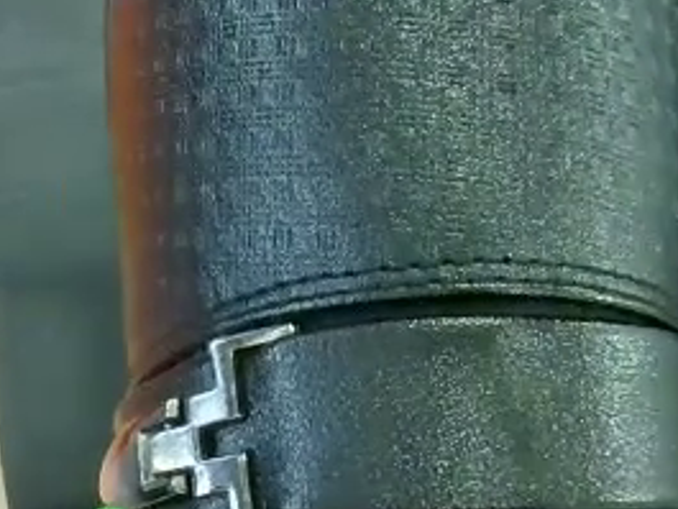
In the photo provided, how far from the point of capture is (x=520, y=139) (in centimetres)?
10.3

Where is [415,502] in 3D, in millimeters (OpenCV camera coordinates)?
(9, 26, 95)

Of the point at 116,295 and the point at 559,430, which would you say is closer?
the point at 559,430

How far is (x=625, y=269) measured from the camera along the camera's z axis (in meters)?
0.106

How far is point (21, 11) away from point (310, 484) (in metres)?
0.213

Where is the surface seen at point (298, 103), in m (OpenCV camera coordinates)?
(-0.004, -0.017, 0.104)

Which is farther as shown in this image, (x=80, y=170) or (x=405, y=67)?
(x=80, y=170)

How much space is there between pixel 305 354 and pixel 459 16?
0.042 meters

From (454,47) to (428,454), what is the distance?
44mm

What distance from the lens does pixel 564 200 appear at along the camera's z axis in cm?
10.3

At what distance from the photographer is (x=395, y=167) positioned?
0.101m

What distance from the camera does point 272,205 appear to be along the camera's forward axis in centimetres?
10.4

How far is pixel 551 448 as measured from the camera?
0.318 ft

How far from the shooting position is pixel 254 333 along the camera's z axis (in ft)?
0.336

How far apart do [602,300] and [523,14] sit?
0.110 feet

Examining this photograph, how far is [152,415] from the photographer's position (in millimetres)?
107

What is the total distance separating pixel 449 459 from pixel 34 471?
21.4 centimetres

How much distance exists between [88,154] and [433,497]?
203mm

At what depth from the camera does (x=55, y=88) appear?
267 millimetres

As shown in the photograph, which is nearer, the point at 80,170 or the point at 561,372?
the point at 561,372

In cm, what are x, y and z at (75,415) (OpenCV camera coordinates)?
(-8.1, 5.0, 27.6)
